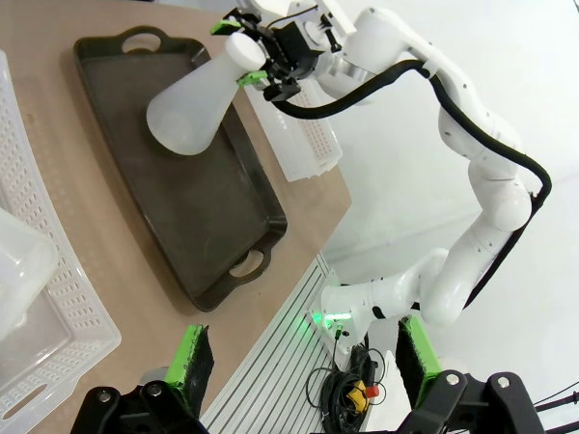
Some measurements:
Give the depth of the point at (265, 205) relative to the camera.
It's about 65 centimeters away.
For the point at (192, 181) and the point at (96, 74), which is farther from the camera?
The point at (192, 181) is the farther one.
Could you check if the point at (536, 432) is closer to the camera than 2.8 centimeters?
no
